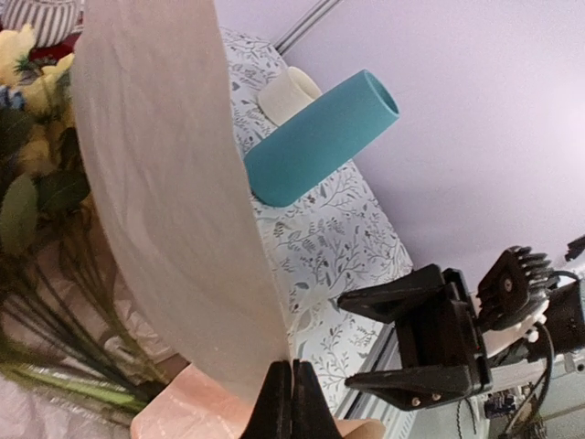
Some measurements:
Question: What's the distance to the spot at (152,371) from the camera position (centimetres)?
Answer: 20.4

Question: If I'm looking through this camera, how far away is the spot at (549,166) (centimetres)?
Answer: 52.7

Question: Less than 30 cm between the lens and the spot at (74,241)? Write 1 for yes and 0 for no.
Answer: 1

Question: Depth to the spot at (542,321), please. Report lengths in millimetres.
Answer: 175

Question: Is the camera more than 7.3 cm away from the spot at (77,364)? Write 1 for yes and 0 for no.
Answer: 1

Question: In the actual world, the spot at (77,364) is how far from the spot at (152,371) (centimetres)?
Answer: 5.9

